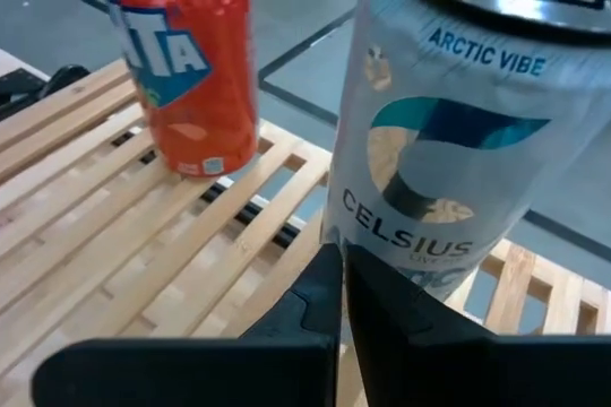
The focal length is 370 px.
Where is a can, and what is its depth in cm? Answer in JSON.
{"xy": [183, 35], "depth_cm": 15.2}
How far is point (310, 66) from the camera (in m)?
2.08
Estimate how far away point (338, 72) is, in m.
2.06
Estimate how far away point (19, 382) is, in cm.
16.4
